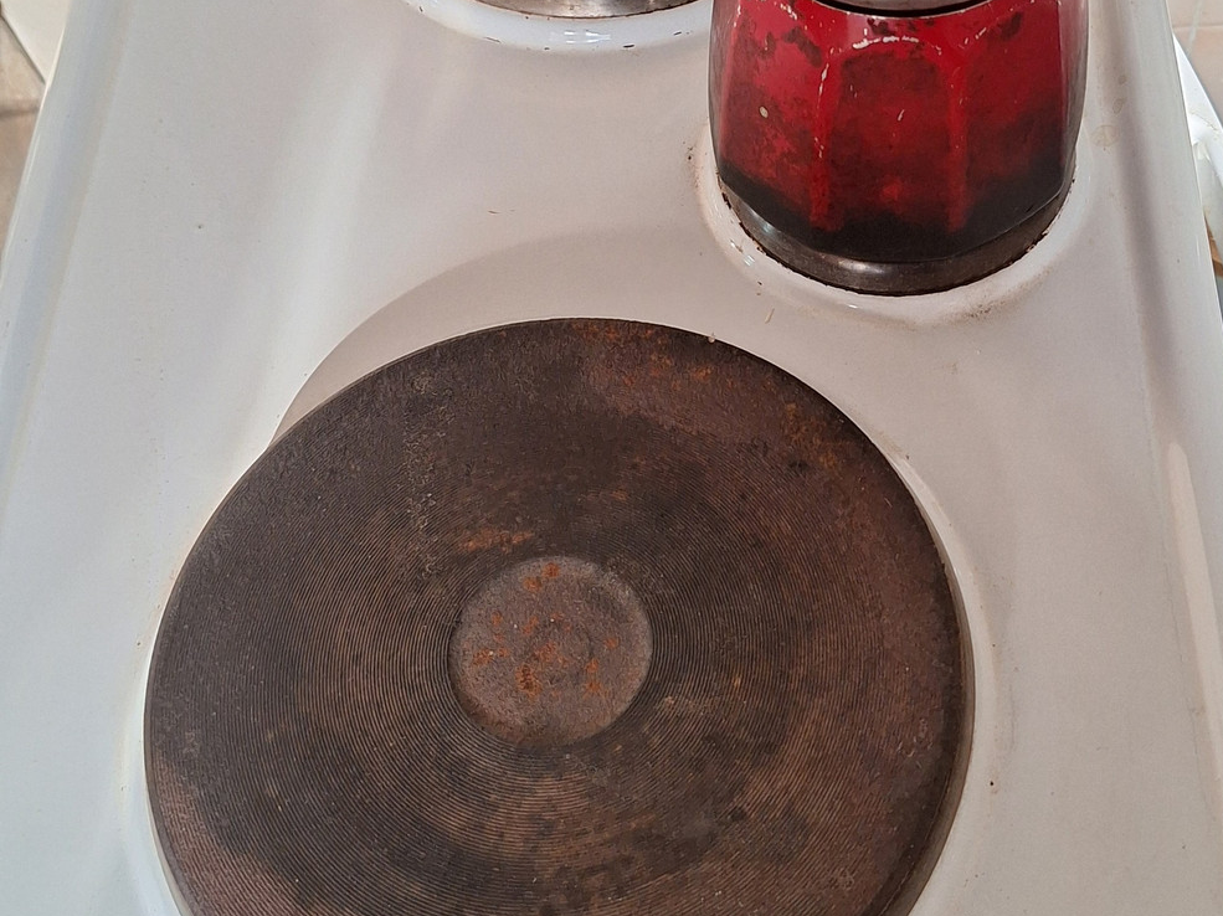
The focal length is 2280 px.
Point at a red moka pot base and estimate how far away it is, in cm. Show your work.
Location: (897, 119)
Edge pixels: (713, 124), (1080, 114)
Size in pixels = √((1080 - 713)² + (124 - 114)²) = 367 px
Physical size ≈ 8.8 cm
Depth = focal length · physical size / size in pixels = 2280 · 8.8 / 367 = 54.7 cm
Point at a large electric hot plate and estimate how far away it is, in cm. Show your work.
Location: (556, 715)
Edge pixels: (176, 879), (936, 551)
Size in pixels = √((936 - 176)² + (879 - 551)²) = 828 px
Physical size ≈ 17.8 cm
Depth = focal length · physical size / size in pixels = 2280 · 17.8 / 828 = 49.0 cm
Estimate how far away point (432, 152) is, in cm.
60.7
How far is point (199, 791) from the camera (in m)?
0.483
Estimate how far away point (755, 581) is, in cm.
50.3
